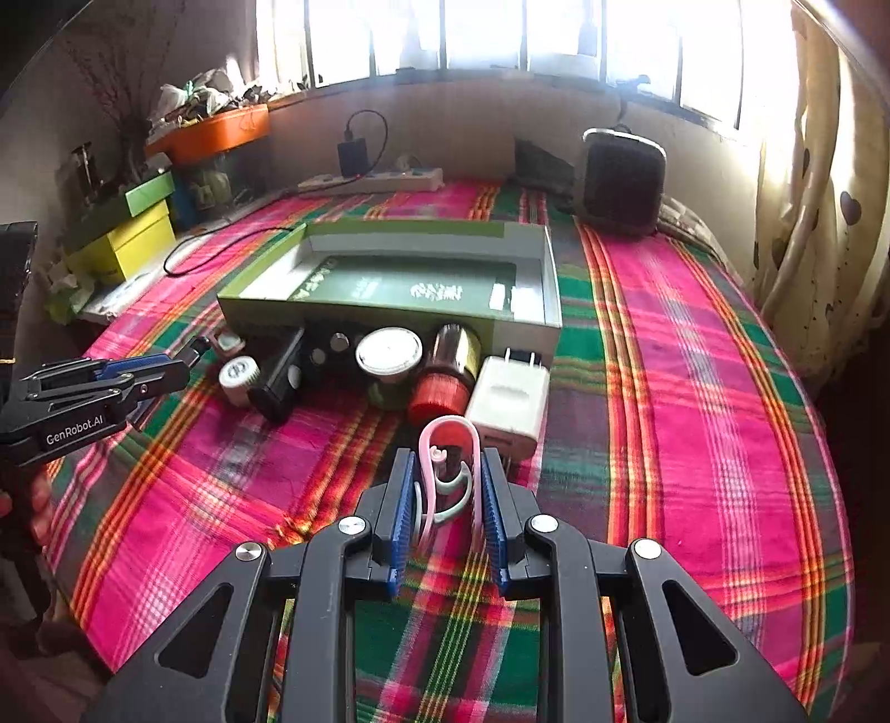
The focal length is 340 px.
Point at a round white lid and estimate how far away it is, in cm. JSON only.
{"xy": [389, 350], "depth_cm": 17.4}
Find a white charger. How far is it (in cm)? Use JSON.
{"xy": [509, 395], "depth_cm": 14.7}
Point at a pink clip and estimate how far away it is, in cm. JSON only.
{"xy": [448, 467], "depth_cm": 12.9}
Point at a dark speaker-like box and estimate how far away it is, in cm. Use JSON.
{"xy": [622, 178], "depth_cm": 32.6}
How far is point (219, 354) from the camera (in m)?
0.202
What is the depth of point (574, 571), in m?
0.061
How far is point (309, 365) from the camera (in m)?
0.190
